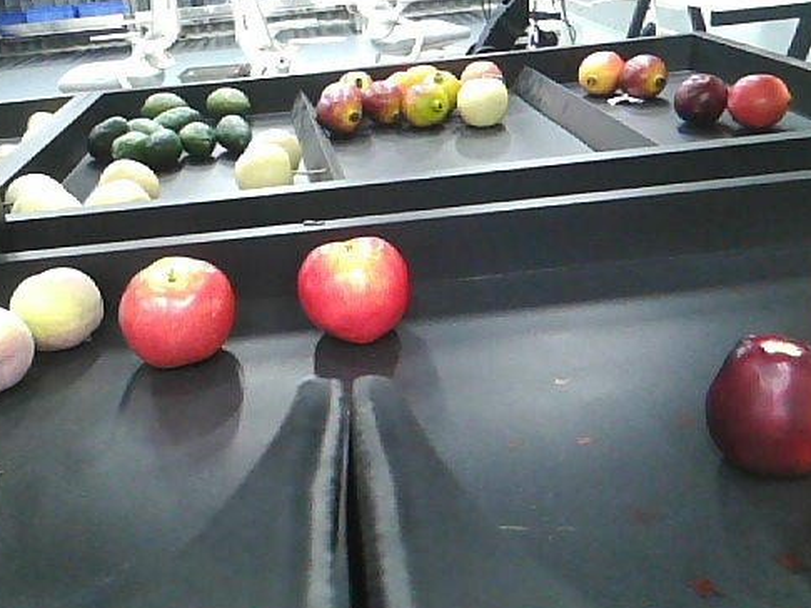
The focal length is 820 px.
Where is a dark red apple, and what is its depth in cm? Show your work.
Pixel: (773, 401)
Edges: (774, 334), (774, 475)
Size in the image = 475 − 334 = 141 px
True size ≈ 8.4 cm
Distance from the camera = focal length × true size ÷ size in the image = 820 × 8.4 ÷ 141 = 48.9 cm
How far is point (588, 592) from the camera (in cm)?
45.0
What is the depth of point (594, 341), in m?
0.701
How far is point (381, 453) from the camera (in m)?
0.093
